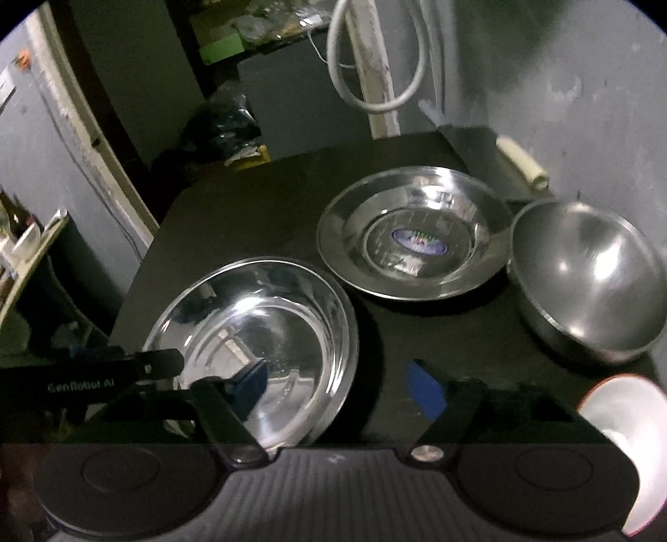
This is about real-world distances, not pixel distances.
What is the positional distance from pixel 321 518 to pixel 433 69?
2.046 ft

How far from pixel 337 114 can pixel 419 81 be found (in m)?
0.504

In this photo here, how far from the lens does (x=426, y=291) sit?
18.9cm

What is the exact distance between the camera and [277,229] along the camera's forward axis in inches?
11.67

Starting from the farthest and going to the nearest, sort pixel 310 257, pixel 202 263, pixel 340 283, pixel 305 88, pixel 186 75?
pixel 186 75, pixel 305 88, pixel 202 263, pixel 310 257, pixel 340 283

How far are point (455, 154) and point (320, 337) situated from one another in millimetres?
270

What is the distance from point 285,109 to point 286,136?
0.101 meters

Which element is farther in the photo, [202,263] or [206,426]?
[202,263]

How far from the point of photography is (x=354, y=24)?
0.439 m

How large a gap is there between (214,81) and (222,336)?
5.902ft

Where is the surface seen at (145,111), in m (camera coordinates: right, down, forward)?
(-0.985, -0.900, 1.134)

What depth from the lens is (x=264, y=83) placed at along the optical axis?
0.792 metres

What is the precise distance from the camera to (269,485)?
0.045 m

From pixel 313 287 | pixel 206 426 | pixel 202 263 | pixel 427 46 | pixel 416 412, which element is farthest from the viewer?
pixel 427 46

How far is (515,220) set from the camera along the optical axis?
16.9 centimetres

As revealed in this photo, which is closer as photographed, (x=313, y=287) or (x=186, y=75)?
(x=313, y=287)

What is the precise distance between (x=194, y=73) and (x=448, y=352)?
1.929m

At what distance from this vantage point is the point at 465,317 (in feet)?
0.632

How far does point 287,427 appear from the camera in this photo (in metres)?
0.163

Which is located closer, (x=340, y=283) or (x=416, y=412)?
(x=416, y=412)

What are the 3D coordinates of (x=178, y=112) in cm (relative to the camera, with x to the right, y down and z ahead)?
(-88.4, -96.9, 130.7)

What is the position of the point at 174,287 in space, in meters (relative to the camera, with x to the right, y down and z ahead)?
(-0.167, -0.003, 0.279)

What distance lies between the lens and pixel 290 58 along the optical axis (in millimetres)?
738
